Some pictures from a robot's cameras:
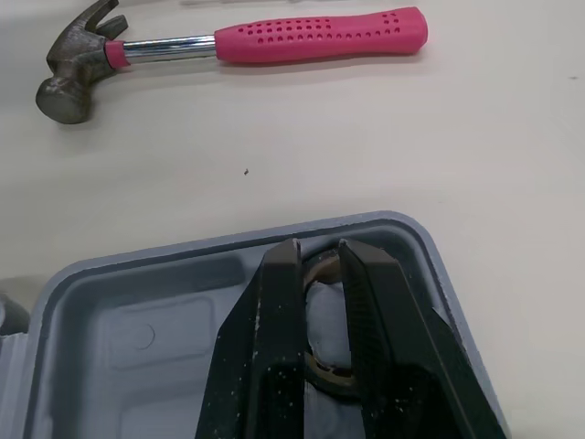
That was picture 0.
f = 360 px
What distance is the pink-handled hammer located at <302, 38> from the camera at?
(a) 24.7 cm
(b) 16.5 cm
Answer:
(b)
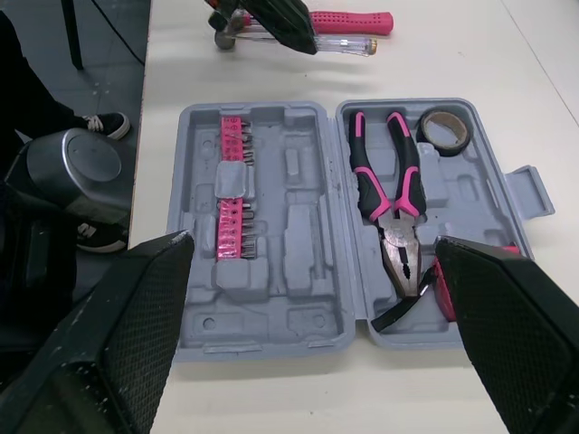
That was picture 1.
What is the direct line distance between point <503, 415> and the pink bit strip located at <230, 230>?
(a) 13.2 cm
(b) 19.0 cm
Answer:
(b)
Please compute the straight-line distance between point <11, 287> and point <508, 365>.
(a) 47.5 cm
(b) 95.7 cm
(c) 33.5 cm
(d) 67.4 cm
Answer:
(c)
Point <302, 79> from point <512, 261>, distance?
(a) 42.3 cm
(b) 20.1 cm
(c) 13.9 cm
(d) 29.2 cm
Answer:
(d)
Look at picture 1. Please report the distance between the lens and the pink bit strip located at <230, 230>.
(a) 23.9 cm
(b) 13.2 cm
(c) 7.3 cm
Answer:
(a)
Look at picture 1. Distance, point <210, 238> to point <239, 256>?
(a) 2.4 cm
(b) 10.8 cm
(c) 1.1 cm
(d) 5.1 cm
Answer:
(a)
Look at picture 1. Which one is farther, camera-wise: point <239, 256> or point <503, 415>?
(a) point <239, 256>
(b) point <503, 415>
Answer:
(a)
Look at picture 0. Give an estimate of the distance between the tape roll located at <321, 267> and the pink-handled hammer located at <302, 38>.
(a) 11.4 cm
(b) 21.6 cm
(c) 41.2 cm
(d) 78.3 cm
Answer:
(a)
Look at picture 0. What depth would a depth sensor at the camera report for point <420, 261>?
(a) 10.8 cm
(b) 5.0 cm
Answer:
(a)
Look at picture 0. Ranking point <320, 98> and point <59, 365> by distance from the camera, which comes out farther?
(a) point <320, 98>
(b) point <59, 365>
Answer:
(a)
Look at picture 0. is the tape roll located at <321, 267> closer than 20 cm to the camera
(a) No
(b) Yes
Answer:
(b)
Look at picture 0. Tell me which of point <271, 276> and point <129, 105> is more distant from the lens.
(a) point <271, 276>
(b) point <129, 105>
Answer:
(b)
